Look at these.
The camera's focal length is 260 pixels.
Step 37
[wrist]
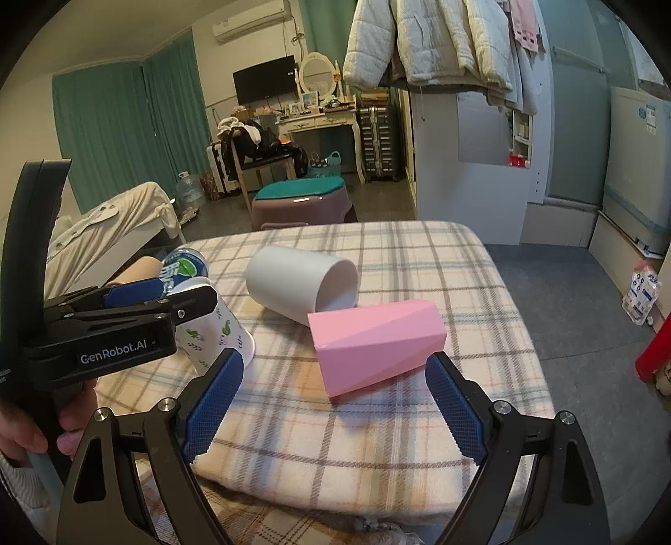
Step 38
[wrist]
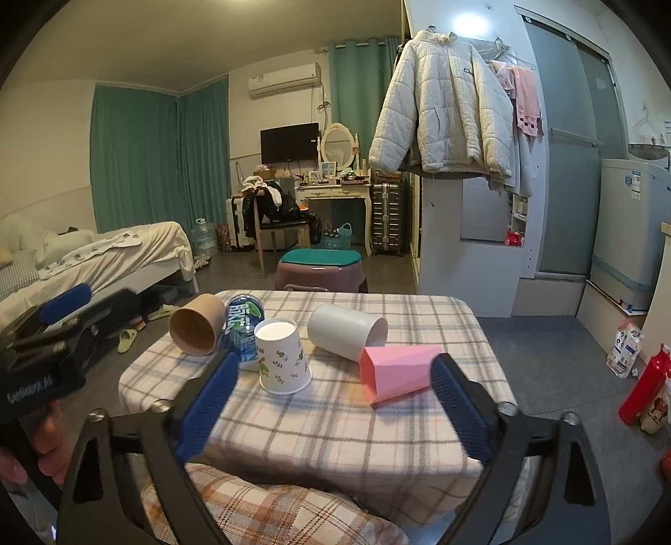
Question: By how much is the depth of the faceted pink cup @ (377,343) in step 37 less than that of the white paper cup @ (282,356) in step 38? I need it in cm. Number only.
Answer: 12.2

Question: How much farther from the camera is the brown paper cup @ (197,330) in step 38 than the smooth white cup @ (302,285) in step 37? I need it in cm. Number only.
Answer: 20.8

